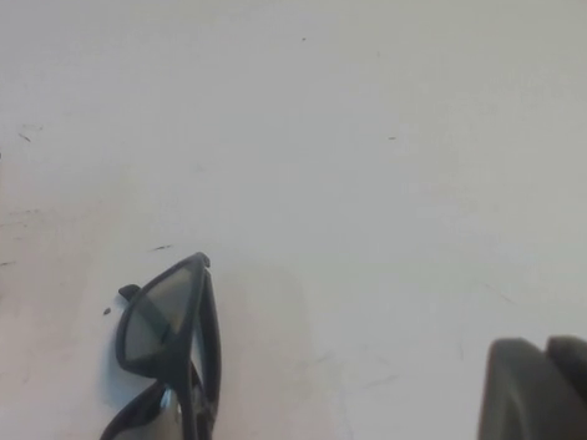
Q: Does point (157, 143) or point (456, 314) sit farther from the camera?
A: point (157, 143)
